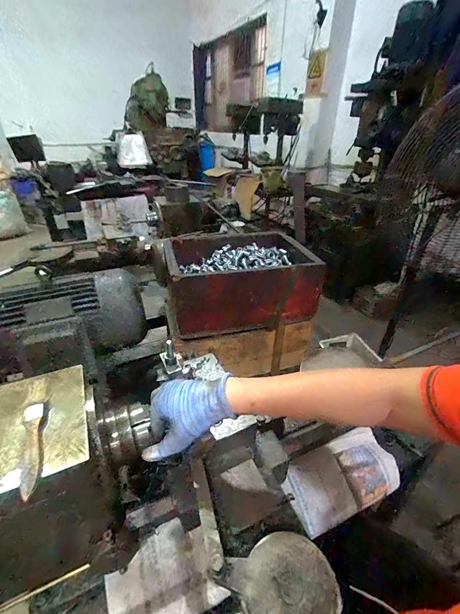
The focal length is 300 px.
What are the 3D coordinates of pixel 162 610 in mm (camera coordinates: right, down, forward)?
(-98, 440, 428)

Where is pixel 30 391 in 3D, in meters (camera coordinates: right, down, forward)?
(-0.250, 0.106, 0.371)

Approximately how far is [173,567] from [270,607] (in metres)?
0.210

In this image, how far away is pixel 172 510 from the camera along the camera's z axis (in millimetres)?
417

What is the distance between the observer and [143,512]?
1.351 ft

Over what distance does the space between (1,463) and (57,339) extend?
28.4 centimetres

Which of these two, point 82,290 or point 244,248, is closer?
point 82,290

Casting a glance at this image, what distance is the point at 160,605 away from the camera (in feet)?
1.405

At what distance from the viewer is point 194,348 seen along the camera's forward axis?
2.228 feet

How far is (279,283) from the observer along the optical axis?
67.2 cm

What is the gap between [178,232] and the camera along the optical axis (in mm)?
1444

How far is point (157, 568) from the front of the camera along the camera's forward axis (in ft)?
1.454

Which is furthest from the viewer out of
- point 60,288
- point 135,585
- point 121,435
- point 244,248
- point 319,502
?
point 244,248

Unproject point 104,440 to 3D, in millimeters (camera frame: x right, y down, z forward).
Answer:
(-161, 172, 379)

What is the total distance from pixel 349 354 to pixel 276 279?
9.45 inches

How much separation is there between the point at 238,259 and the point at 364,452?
50.5cm

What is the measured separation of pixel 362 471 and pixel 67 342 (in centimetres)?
61.9

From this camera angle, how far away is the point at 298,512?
51.7 centimetres

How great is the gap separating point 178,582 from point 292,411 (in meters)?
0.331

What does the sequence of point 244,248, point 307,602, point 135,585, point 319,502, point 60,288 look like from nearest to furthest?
point 307,602, point 135,585, point 319,502, point 60,288, point 244,248

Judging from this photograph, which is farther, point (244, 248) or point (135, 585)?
point (244, 248)

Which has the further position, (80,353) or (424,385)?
(80,353)

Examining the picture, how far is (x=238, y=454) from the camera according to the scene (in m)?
0.454
